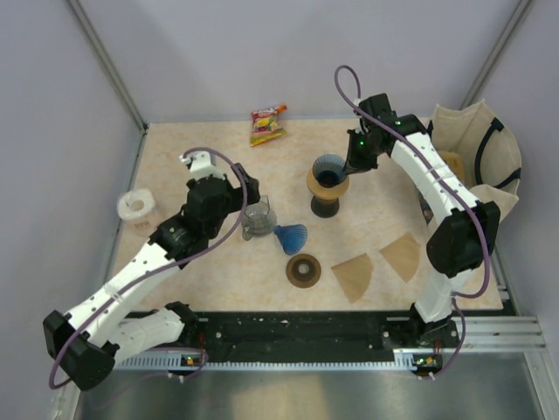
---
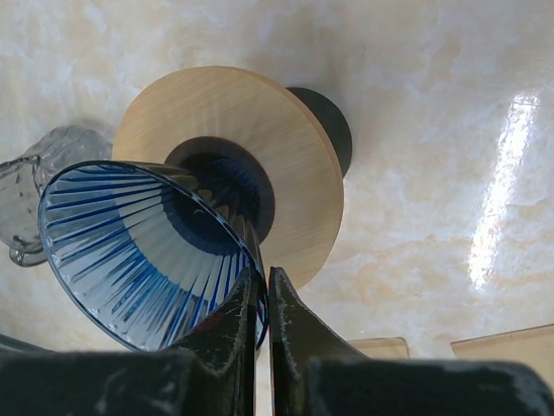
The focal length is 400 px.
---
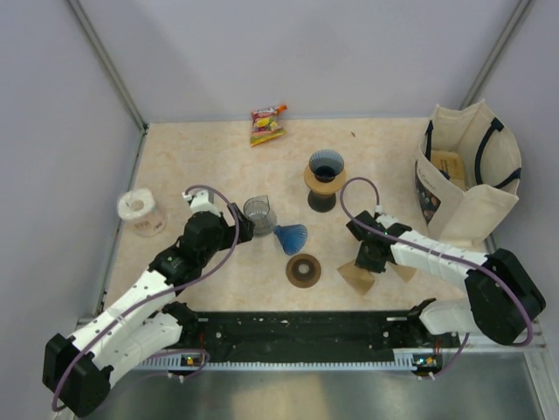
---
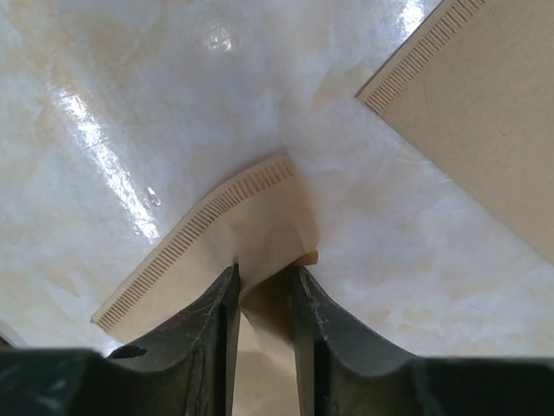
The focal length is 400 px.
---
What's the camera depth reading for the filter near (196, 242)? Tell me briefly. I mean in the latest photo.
Estimated at 5.5 inches.

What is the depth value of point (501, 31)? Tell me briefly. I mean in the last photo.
4.3 inches from the camera.

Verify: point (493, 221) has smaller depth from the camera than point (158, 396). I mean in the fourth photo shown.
no

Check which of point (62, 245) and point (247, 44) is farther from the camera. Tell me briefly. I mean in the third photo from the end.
It's point (247, 44).

